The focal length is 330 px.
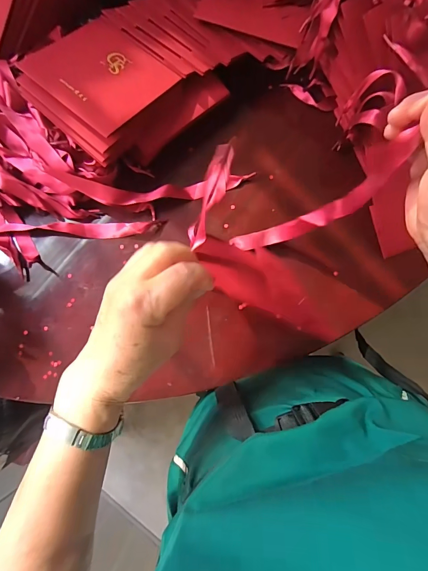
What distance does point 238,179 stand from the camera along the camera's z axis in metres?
0.448

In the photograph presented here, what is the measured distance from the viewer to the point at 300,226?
0.386m

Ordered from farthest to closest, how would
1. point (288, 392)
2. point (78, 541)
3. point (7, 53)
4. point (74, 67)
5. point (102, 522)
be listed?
point (102, 522) > point (7, 53) > point (74, 67) > point (288, 392) > point (78, 541)

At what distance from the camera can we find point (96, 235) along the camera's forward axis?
45.4cm

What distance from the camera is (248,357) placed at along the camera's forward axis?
423 mm

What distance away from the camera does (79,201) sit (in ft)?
1.458

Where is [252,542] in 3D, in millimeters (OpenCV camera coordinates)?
(22, 145, 185)

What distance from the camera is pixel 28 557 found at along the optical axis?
0.723 ft

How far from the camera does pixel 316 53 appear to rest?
409 mm

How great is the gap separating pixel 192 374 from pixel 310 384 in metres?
0.151

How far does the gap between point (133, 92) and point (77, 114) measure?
73 millimetres

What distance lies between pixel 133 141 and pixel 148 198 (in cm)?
7.3

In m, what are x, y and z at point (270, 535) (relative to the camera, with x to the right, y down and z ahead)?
(0.032, 0.141, 0.185)

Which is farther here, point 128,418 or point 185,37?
point 128,418

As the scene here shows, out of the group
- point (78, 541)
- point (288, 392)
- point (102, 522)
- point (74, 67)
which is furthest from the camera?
point (102, 522)

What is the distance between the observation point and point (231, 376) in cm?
42.0

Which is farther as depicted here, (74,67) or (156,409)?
(156,409)

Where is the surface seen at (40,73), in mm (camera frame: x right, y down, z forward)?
(-204, -249, 385)

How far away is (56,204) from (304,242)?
336 mm

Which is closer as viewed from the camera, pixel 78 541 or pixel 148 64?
pixel 78 541

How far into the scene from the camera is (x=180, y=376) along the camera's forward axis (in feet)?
1.367

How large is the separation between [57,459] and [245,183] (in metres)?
0.374

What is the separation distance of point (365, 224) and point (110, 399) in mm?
370
